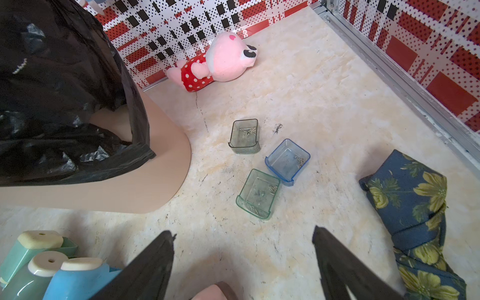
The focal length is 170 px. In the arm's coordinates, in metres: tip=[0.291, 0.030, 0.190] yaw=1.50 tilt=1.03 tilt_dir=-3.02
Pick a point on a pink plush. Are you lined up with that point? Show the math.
Pink plush: at (221, 62)
Spot straight below the gripper: (281, 250)
Error right in the picture ≈ -0.080 m
Error up in the picture ≈ 0.322 m
Picture right, in the arm's axes = (cos(yaw), sin(yaw)) = (cos(1.50), sin(1.50)) = (0.071, 0.997)
Picture up, in the arm's axes = (-sin(yaw), cos(yaw)) = (-0.997, 0.071)
Move = error right × picture right + error up × picture up = -0.080 × (0.071, 0.997) + 0.322 × (-0.997, 0.071) = (-0.327, -0.057) m
Goal = tip + move = (0.291, 0.030) + (-0.327, -0.057) = (-0.036, -0.027) m
Length of the move = √((-0.327)² + (-0.057)²) = 0.332 m
Lined up (within 0.02 m)? 0.332 ≥ 0.02, so no
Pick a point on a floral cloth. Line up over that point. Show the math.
Floral cloth: at (415, 207)
Spot straight below the gripper: (281, 250)
Error right in the picture ≈ 0.156 m
Error up in the picture ≈ 0.037 m
Picture right, in the arm's axes = (cos(yaw), sin(yaw)) = (cos(1.50), sin(1.50)) = (0.071, 0.997)
Picture up, in the arm's axes = (-sin(yaw), cos(yaw)) = (-0.997, 0.071)
Move = error right × picture right + error up × picture up = 0.156 × (0.071, 0.997) + 0.037 × (-0.997, 0.071) = (-0.026, 0.158) m
Goal = tip + move = (0.291, 0.030) + (-0.026, 0.158) = (0.265, 0.188) m
Length of the move = √((-0.026)² + 0.158²) = 0.160 m
Lined up before moving (within 0.02 m)? 0.160 ≥ 0.02, so no
